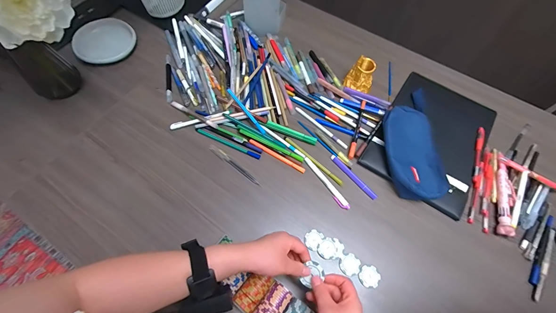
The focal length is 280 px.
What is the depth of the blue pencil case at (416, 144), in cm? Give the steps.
Edge pixels: (412, 93), (442, 196)
Real size ~ 23.9 cm
Apparent size = sqrt((442 - 412)**2 + (196 - 93)**2) = 107 px
Depth = focal length * real size / apparent size = 280 * 23.9 / 107 = 62.5 cm
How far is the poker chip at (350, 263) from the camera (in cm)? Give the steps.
Edge pixels: (350, 253), (350, 277)
Real size ~ 4.5 cm
Apparent size = 277 - 253 = 24 px
Depth = focal length * real size / apparent size = 280 * 4.5 / 24 = 52.5 cm
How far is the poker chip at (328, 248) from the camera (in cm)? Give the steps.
Edge pixels: (326, 237), (326, 259)
Real size ~ 4.3 cm
Apparent size = 259 - 237 = 22 px
Depth = focal length * real size / apparent size = 280 * 4.3 / 22 = 54.7 cm
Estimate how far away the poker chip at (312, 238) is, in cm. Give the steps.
Edge pixels: (318, 232), (308, 248)
Real size ~ 3.8 cm
Apparent size = sqrt((318 - 308)**2 + (248 - 232)**2) = 19 px
Depth = focal length * real size / apparent size = 280 * 3.8 / 19 = 56.0 cm
